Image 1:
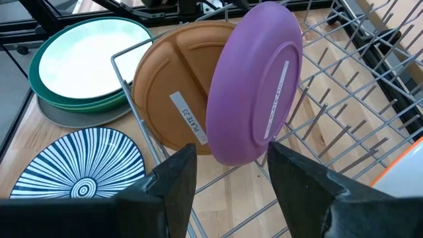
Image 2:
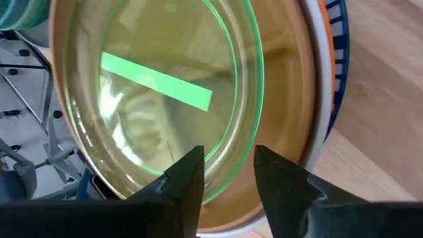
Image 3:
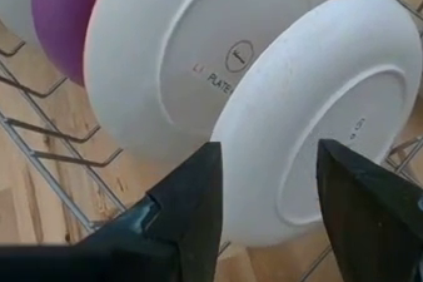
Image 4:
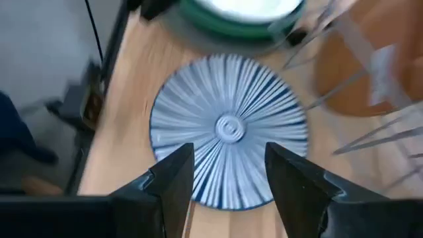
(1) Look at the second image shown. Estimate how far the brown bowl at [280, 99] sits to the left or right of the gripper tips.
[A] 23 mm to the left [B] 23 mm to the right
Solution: [B] 23 mm to the right
